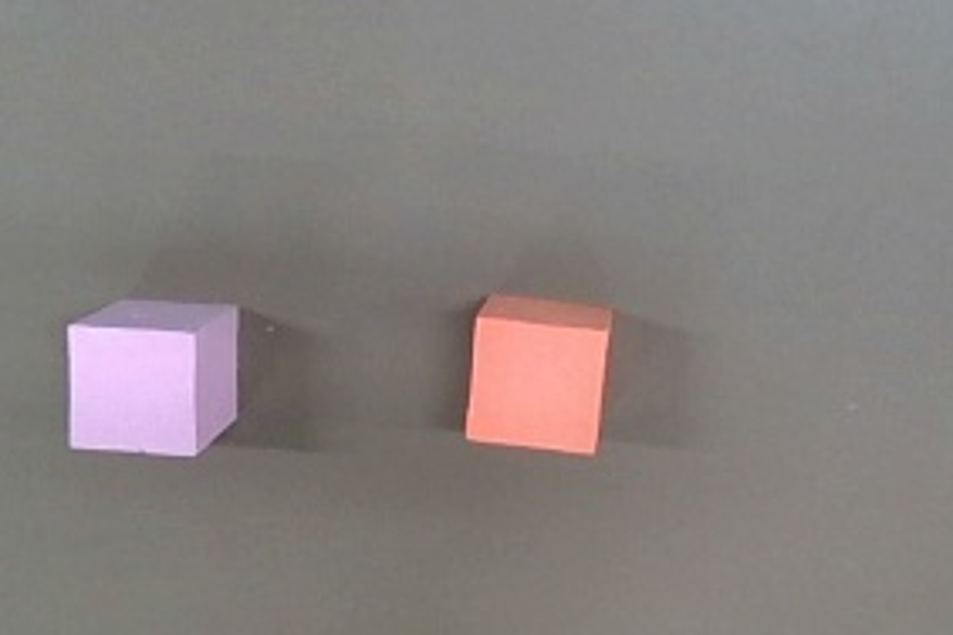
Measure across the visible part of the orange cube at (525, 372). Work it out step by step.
Actual size ≈ 5.9 cm
Opposite edges: (473, 367), (601, 381)
Apparent size = sqrt((601 - 473)^2 + (381 - 367)^2) = 129 px
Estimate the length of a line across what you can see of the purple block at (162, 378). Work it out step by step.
Actual size ≈ 7.5 cm
Opposite edges: (69, 378), (234, 378)
Apparent size = 234 - 69 = 165 px
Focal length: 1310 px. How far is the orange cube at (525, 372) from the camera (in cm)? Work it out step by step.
Distance from the camera = focal length * actual size / apparent size = 1310 * 5.9 / 129 = 59.9 cm
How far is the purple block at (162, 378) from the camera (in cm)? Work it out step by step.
Distance from the camera = focal length * actual size / apparent size = 1310 * 7.5 / 165 = 59.5 cm
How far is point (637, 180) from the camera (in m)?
0.649
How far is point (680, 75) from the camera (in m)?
0.639
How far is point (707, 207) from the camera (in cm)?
65.1
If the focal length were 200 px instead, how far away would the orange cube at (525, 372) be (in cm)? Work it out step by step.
Distance from the camera = focal length * actual size / apparent size = 200 * 5.9 / 129 = 9.1 cm
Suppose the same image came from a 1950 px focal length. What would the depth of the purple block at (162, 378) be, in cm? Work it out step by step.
Distance from the camera = focal length * actual size / apparent size = 1950 * 7.5 / 165 = 88.6 cm
